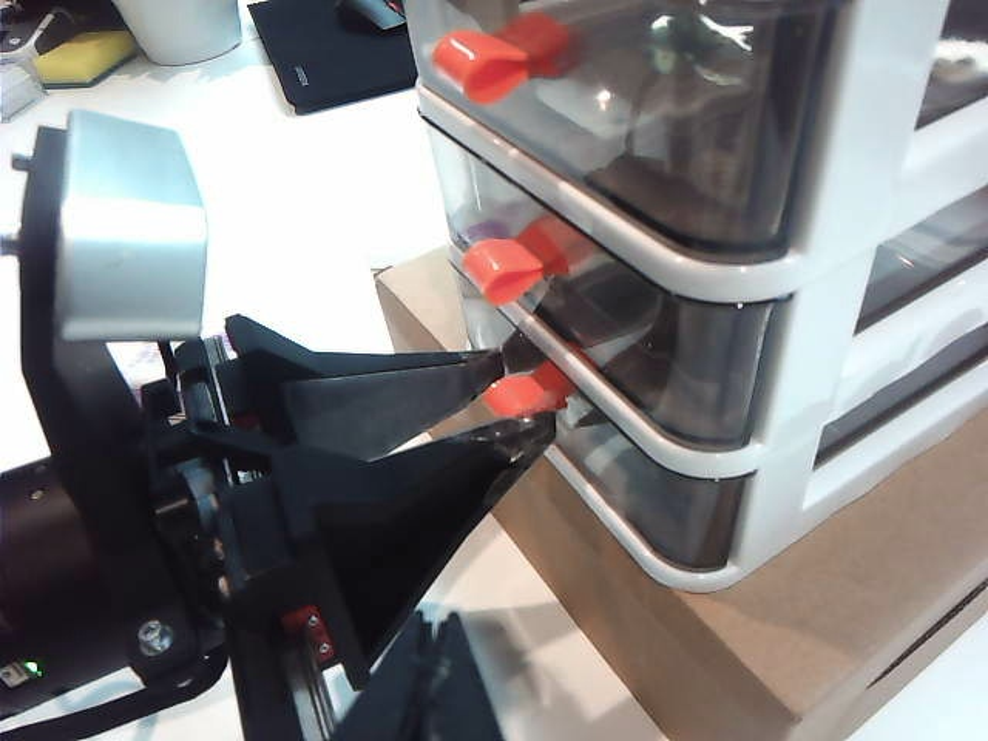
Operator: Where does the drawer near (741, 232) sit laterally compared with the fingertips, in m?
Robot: 0.049 meters to the right
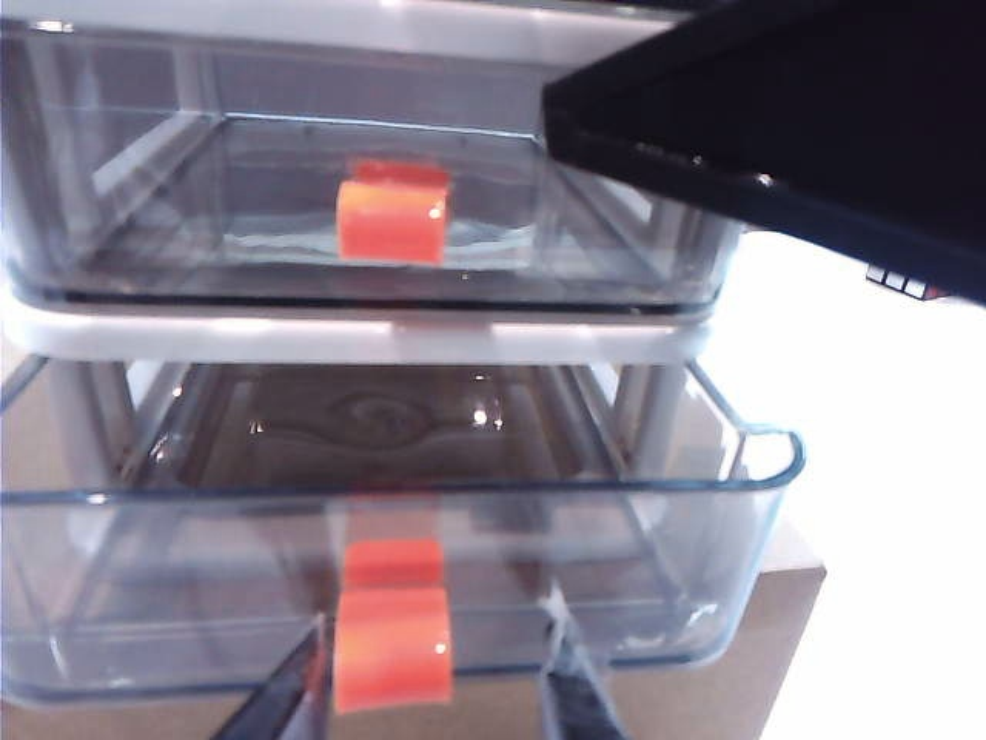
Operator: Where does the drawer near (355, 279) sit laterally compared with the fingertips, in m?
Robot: 0.014 meters to the left
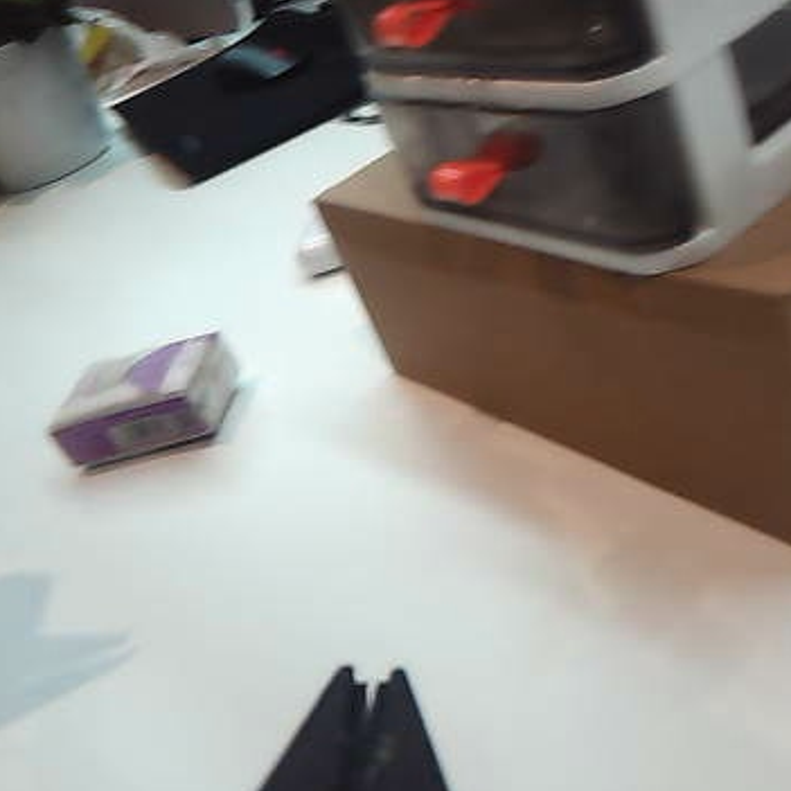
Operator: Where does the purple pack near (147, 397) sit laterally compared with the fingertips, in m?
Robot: 0.143 meters to the left
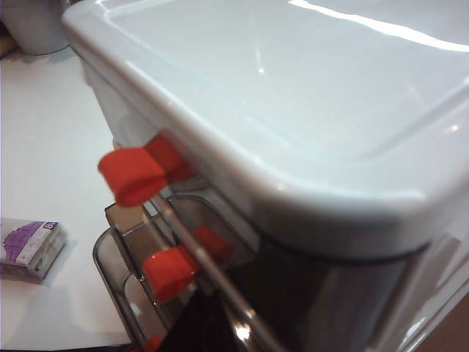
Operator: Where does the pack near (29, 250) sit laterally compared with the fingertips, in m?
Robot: 0.189 meters to the left
